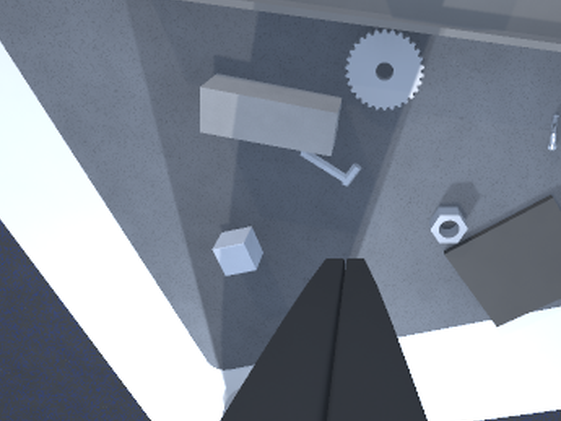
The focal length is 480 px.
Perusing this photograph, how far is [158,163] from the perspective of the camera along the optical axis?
0.401 metres

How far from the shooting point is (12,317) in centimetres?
153.3

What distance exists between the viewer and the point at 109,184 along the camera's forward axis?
42.0cm

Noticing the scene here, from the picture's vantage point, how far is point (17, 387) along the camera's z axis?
169.5 cm

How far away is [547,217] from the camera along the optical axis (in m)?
0.349

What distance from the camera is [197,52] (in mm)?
352

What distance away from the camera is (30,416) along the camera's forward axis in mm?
1765
